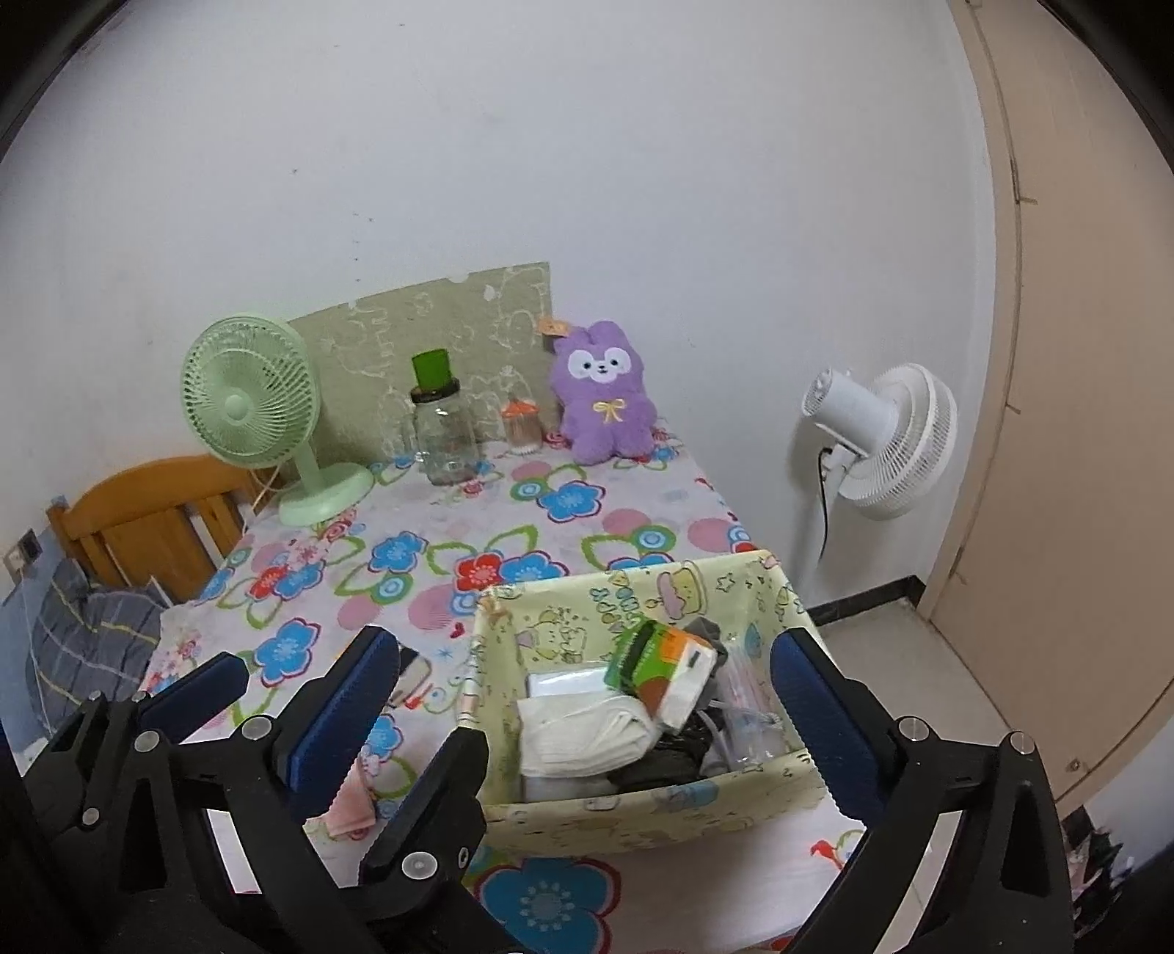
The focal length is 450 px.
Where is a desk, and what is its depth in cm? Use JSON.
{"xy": [514, 514], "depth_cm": 55.0}
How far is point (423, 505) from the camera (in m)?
0.591
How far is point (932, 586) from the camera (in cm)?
107.8
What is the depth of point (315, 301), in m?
0.591
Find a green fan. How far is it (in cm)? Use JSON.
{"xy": [254, 397], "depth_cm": 43.7}
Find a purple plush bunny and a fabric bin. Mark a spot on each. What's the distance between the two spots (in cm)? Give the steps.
Purple plush bunny: at (606, 397), depth ≈ 61.8 cm
Fabric bin: at (646, 800), depth ≈ 15.9 cm
Gap across the image ≈ 27.2 cm
Depth gap = 61.8 − 15.9 = 45.9 cm
Straight-line distance = √(gap across the image² + depth gap²) = √(27.2² + 45.9²) = 53.4 cm
